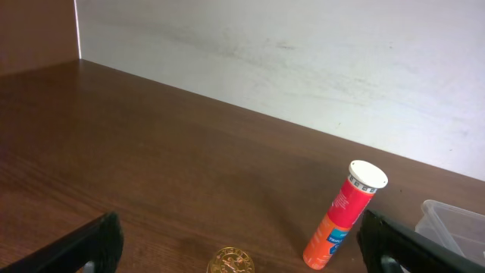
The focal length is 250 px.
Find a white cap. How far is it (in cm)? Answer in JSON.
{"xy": [367, 174], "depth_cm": 21.4}
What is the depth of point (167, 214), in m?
0.298
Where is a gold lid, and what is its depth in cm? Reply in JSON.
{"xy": [231, 261], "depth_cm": 26.1}
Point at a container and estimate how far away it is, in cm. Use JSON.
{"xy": [462, 237], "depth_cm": 28.1}
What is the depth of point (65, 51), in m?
0.628
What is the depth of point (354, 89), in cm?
56.0
